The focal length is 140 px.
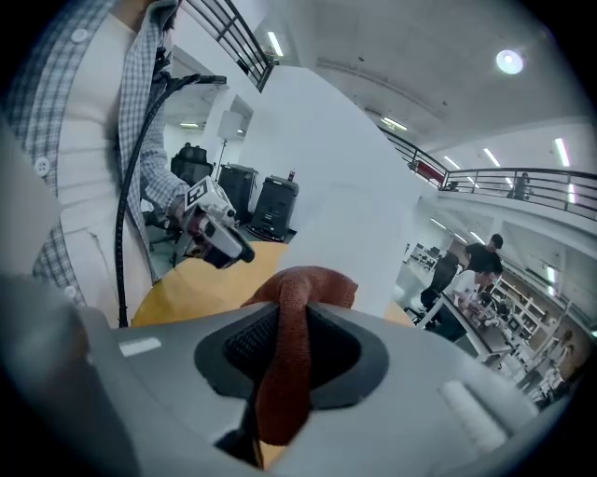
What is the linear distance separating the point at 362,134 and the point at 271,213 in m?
2.137

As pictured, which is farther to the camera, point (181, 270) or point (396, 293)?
point (396, 293)

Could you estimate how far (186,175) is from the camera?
1.206m

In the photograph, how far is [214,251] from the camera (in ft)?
0.759

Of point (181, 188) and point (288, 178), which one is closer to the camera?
point (181, 188)

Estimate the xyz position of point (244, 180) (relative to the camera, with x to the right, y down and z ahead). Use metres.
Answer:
(-0.809, -0.849, 2.018)

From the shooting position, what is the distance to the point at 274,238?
2160mm

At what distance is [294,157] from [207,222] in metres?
2.520

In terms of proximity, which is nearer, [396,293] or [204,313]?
[204,313]

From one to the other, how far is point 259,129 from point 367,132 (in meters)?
1.991

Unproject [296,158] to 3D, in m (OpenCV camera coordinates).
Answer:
(-0.018, -1.361, 2.323)

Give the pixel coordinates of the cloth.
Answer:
[283, 373]

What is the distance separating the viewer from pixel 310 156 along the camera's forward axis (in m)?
2.287

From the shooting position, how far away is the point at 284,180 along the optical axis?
208.1 centimetres

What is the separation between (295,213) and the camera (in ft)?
8.544

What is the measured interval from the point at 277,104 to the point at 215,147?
1.467m

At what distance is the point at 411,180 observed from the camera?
7.113 feet

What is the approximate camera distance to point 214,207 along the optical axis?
0.239 meters
